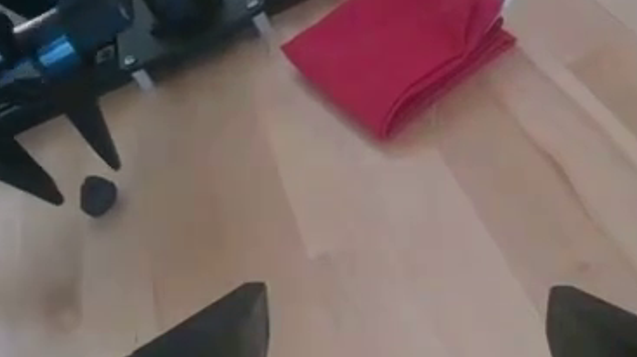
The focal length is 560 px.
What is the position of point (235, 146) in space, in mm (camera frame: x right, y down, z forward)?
(-56, -21, 398)

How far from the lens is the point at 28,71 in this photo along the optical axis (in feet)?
0.978

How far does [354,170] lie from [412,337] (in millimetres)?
116

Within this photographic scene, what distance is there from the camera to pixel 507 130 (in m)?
0.323

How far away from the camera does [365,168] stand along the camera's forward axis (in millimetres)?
343

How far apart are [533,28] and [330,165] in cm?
16.0

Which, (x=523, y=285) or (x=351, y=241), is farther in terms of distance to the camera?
(x=351, y=241)

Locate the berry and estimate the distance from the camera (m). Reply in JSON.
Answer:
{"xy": [98, 196], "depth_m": 0.397}

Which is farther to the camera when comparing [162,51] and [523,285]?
[162,51]

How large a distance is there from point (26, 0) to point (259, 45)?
173mm

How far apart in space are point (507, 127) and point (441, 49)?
2.55 inches

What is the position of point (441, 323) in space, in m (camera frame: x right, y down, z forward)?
(0.060, 0.070, 0.265)

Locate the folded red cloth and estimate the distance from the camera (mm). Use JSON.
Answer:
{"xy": [400, 38], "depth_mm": 372}

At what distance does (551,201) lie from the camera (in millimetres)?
285

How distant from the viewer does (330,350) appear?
277 mm

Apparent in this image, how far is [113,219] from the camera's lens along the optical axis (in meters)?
0.395

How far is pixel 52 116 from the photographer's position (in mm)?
505

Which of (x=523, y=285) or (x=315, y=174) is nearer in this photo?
(x=523, y=285)

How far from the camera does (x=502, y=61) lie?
359 millimetres
